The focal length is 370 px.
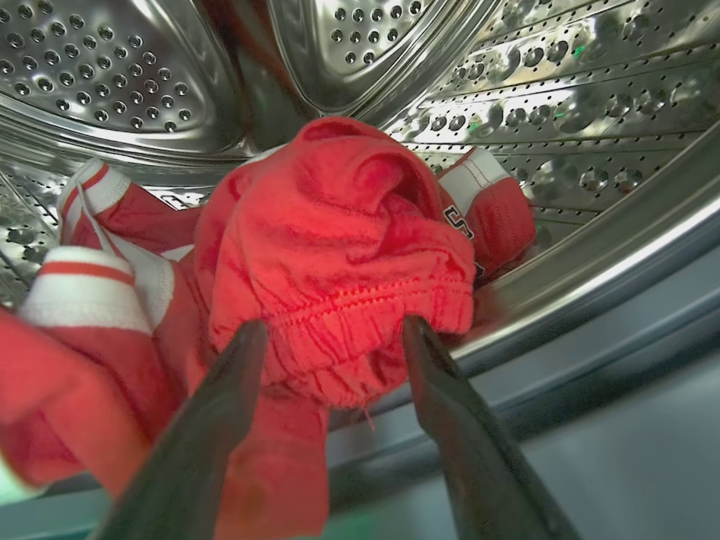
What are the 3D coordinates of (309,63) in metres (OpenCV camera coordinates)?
(-0.038, -0.152, 0.270)

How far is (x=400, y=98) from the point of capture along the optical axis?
11.78 inches

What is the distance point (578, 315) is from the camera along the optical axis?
0.127 metres

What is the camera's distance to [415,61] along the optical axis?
0.285 m

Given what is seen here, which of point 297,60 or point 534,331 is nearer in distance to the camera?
point 534,331

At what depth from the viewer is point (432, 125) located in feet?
0.934

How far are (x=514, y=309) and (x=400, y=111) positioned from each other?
0.726ft

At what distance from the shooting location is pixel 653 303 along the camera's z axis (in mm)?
106

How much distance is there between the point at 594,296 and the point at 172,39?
278 mm

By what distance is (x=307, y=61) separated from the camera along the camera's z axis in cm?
26.9

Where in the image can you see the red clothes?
(330, 226)

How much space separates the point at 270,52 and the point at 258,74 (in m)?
0.019

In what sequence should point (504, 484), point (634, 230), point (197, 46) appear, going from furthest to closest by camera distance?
1. point (197, 46)
2. point (634, 230)
3. point (504, 484)

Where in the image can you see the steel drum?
[87,72]

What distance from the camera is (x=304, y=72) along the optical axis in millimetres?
273

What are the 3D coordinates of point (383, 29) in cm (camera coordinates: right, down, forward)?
(1.7, -17.9, 27.3)

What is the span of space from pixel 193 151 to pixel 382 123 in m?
0.152

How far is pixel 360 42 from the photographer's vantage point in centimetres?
27.3

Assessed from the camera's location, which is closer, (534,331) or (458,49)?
(534,331)
